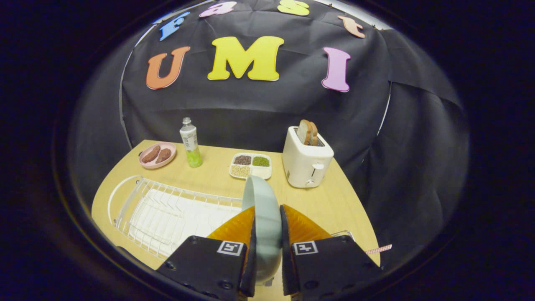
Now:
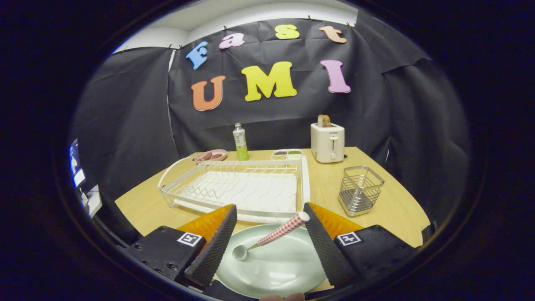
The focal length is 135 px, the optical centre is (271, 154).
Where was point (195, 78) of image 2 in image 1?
[157, 50]
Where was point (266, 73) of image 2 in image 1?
[245, 47]
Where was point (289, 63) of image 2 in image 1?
[280, 40]
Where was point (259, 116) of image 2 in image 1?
[222, 102]
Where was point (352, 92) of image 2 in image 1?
[349, 92]
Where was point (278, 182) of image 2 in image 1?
hidden
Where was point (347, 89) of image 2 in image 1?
[345, 88]
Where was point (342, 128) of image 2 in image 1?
[330, 153]
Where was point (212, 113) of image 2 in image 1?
[164, 92]
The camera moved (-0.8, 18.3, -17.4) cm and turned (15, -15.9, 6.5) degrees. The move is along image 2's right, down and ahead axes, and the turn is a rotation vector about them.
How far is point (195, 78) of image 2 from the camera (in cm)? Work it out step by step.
Match in image 1: (157, 50)
Lens distortion: too large to triangulate
Depth by eye ≈ 78.5 cm
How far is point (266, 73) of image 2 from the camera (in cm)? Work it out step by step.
Match in image 1: (245, 47)
Lens distortion: too large to triangulate
Depth by eye ≈ 74.3 cm
